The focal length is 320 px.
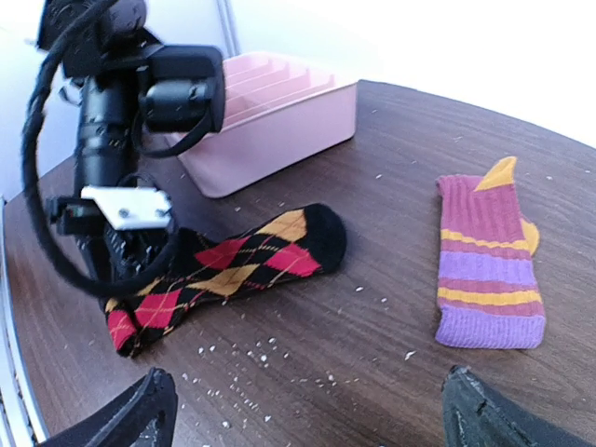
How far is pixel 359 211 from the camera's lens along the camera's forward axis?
0.309 meters

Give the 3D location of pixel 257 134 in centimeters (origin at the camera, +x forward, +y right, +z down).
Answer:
(32.3, -4.8, -9.2)

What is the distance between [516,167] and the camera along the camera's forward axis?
0.336m

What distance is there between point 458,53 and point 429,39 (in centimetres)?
6.0

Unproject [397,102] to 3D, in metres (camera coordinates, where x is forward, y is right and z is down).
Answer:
(0.498, 0.161, -0.202)

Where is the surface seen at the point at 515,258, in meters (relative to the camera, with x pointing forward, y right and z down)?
(0.215, 0.172, 0.030)

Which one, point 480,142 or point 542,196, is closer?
point 542,196

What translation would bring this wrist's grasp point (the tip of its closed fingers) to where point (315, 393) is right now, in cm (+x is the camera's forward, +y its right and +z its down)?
(9.4, 0.7, 5.8)

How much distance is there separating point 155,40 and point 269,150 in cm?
17.4

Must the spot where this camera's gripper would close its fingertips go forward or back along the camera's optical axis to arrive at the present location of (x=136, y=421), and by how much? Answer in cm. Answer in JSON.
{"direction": "back", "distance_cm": 2.5}

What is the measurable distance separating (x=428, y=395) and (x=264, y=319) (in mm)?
131

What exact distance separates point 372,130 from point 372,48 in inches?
10.48

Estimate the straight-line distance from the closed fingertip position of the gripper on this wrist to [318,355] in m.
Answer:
0.121

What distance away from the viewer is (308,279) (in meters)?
0.256

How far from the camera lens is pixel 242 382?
0.196 meters

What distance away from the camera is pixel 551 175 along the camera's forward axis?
31.6cm

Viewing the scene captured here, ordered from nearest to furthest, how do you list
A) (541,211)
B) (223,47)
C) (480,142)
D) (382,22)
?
(541,211)
(480,142)
(382,22)
(223,47)

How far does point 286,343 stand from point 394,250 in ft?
0.402

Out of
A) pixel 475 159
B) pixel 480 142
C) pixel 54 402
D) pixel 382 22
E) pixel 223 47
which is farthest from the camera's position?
pixel 223 47

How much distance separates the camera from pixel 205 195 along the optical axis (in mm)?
352

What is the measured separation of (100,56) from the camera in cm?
16.6

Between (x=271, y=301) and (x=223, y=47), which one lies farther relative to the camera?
(x=223, y=47)

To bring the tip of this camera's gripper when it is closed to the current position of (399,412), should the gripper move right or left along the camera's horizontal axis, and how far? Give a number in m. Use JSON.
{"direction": "right", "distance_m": 0.060}

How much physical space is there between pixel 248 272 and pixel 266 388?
0.099 m

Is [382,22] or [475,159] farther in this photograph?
[382,22]

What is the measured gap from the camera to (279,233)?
11.12 inches

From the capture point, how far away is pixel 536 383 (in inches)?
6.23
